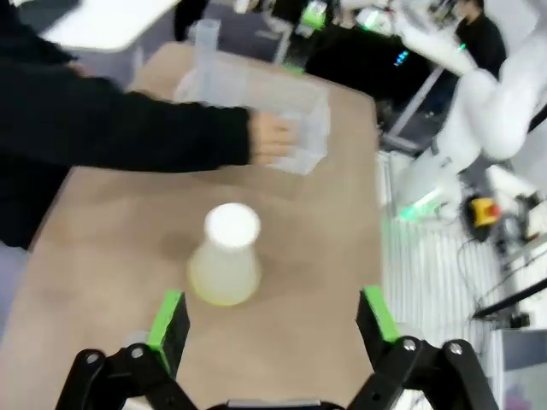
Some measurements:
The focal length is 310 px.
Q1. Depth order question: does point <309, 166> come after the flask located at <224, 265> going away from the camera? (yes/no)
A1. Yes

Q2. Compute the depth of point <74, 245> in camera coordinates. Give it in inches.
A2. Point <74, 245> sits about 16.5 in away.

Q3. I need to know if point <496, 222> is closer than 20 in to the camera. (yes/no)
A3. No

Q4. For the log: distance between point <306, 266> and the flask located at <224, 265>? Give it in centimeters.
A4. 18.6 cm

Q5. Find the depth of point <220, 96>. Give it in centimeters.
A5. Looks like 65.6 cm.

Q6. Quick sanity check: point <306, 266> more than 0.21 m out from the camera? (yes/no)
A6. Yes

